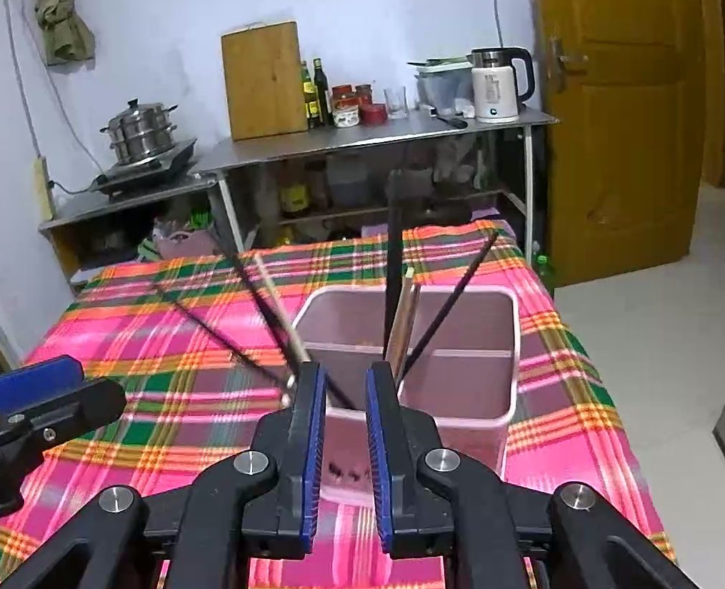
Tell me the distance between the camera and the point at (73,164). Give it in metres.
1.47 meters
is the point at (698,119) closer than 0.9 meters to the camera
True or false?
false
How far is the point at (511,167) from me, looking through this camera, in metres?
1.56 meters
Which of these is closer to the viewer: the point at (526,411) or the point at (231,408)?
the point at (526,411)
How far does the point at (662,281) lie from the point of view of this shot, in metres?
1.60 meters
